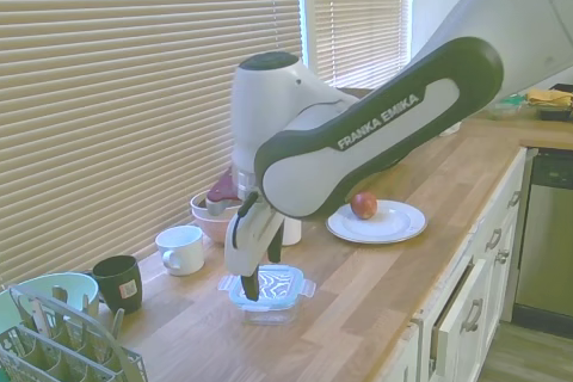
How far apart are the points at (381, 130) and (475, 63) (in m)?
0.091
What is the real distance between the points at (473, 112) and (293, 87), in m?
0.207
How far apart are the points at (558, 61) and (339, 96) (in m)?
0.224
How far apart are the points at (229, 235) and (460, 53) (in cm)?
33.8
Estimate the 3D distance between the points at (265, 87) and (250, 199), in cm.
14.1
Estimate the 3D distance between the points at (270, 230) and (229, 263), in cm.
7.7
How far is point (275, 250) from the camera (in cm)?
76.2
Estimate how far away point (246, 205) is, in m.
0.576
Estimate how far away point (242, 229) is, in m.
0.575
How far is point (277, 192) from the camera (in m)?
0.465
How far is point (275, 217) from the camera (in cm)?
65.2
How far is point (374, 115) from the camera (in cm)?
40.5
